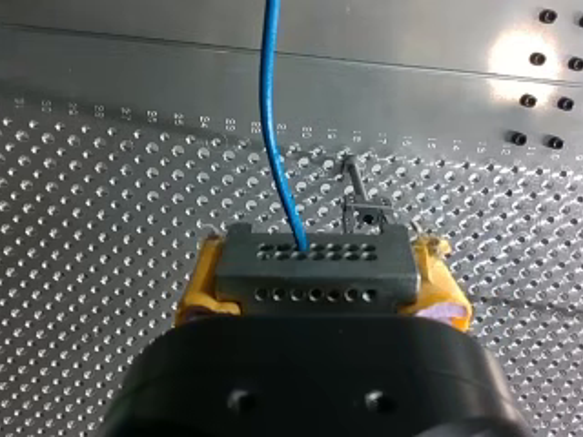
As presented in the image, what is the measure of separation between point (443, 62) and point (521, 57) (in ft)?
0.199

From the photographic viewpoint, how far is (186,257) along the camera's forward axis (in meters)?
0.493

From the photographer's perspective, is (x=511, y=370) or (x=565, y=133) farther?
(x=511, y=370)

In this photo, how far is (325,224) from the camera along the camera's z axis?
0.478m

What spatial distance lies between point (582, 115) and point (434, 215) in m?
0.141

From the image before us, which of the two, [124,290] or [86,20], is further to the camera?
[124,290]

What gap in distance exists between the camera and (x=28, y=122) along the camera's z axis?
1.505 ft

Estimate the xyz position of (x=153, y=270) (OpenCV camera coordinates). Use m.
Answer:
(-0.123, 0.047, 0.498)

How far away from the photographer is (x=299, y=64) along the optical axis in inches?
17.08

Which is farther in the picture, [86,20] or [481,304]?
[481,304]

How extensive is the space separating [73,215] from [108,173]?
0.166ft

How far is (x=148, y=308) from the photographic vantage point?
511mm

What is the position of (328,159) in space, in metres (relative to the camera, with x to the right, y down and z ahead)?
(0.031, -0.049, 0.458)

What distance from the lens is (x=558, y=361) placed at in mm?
514

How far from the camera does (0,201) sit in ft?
1.583

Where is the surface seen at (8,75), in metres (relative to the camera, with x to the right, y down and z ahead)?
(-0.221, -0.112, 0.447)

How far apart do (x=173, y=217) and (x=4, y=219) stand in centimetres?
14.5

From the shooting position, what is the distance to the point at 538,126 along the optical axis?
441 mm

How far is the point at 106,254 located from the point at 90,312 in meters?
0.063

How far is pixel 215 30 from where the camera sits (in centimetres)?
42.8

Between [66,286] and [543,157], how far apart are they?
0.431 meters
